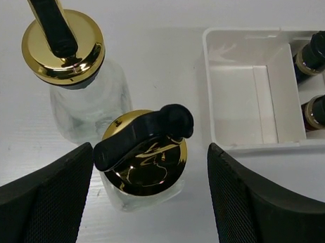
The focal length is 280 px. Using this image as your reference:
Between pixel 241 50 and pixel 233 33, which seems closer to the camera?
pixel 233 33

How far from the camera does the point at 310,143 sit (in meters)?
0.294

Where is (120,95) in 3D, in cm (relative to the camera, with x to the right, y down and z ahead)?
(-2.8, -1.7, 18.2)

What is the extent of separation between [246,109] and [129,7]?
0.231 meters

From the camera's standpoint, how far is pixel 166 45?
40.9 centimetres

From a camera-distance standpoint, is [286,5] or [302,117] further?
[286,5]

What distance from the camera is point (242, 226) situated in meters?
0.086

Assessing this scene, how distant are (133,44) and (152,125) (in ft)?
1.158

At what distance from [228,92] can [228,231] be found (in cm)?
31.4

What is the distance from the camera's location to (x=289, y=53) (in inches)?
13.59

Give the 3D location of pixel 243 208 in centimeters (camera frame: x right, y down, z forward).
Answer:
(2.5, 2.7, 8.5)

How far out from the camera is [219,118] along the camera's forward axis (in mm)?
388

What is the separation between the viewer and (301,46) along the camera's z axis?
35.8 cm

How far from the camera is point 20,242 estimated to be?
7.4 cm

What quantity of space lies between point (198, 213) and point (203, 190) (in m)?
0.031

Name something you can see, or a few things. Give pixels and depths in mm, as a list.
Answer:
- white tray (244, 35): 331 mm

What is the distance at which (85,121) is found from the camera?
0.174 metres

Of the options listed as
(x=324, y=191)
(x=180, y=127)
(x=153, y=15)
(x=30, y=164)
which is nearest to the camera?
(x=180, y=127)
